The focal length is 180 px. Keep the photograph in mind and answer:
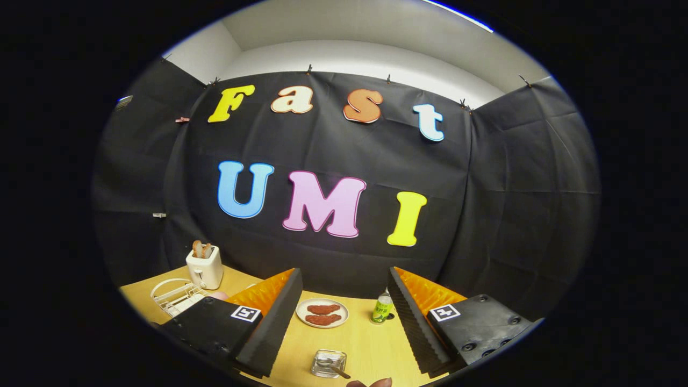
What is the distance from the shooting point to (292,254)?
0.78 meters

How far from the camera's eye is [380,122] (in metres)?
0.80

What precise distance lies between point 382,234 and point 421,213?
0.22 m

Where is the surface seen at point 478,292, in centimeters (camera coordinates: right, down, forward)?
(69.8, 56.9, 62.0)

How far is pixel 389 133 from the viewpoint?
798mm

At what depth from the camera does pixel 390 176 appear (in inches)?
31.56

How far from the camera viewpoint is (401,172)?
31.63 inches

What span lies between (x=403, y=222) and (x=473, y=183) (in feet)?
1.63

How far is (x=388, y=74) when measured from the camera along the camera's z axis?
0.80 m

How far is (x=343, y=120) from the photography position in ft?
2.58

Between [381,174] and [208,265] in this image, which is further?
[381,174]

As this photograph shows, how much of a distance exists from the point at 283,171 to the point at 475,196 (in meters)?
1.02

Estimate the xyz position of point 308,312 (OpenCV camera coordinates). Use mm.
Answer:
(-152, 485, 524)

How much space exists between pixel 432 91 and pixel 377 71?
0.37 m

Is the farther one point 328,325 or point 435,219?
point 435,219

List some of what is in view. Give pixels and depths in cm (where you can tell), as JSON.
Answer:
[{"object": "white wire dish rack", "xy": [174, 296]}, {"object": "pale plate", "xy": [322, 313], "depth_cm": 52.5}, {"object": "wooden table", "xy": [365, 344]}, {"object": "white toaster", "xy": [204, 267]}, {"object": "little clear basket", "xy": [328, 363]}, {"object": "small green bottle", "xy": [382, 307], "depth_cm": 48.4}]

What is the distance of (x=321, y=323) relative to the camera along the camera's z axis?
455 millimetres

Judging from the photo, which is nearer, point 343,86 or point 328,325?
point 328,325
